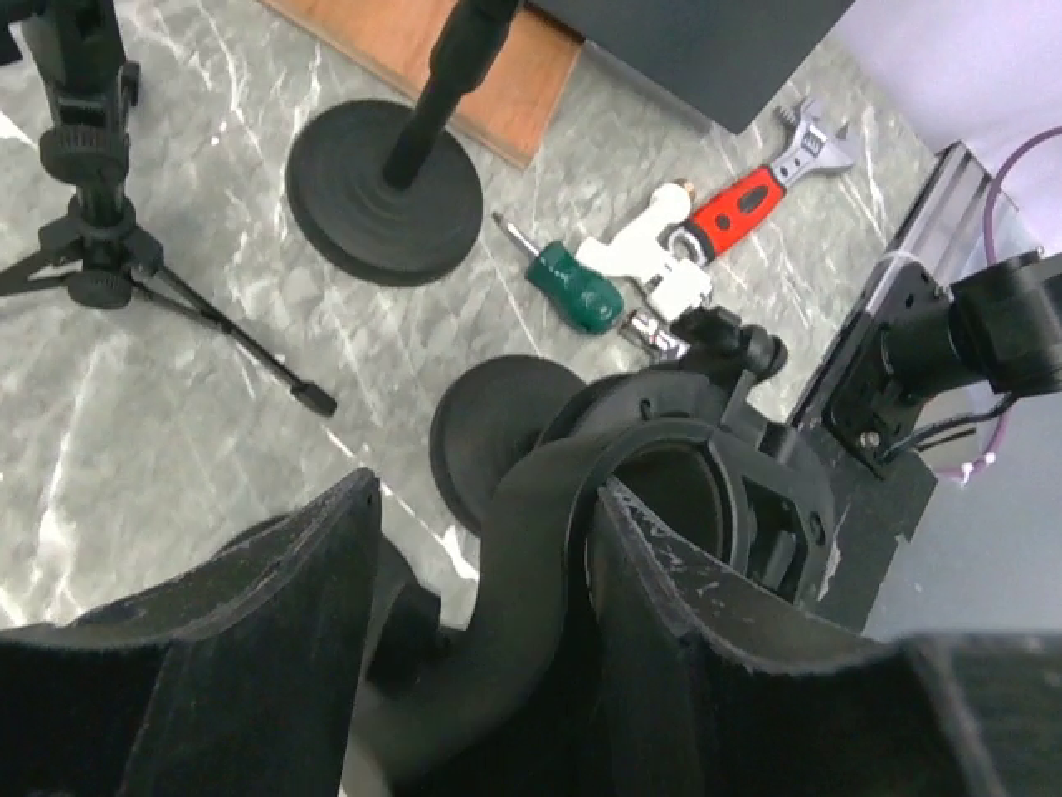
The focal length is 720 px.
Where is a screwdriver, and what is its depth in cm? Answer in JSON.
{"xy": [579, 291], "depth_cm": 41.3}
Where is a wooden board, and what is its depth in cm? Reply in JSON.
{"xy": [380, 32], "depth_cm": 41.6}
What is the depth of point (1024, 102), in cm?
64.0
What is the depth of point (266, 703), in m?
0.080
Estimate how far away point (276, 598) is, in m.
0.083
